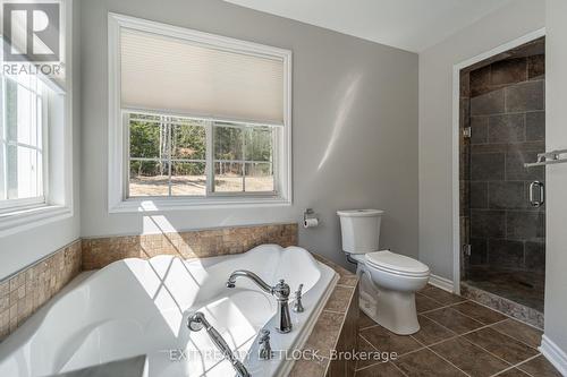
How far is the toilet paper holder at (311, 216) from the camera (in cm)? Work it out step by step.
Opposite edges: (310, 208), (310, 227)
True span ≈ 17.1 cm
Span in the image = 227 − 208 = 19 px
Focal length ≈ 270 px
Distance from the camera = focal length × true span / span in the image = 270 × 17.1 / 19 = 243.0 cm
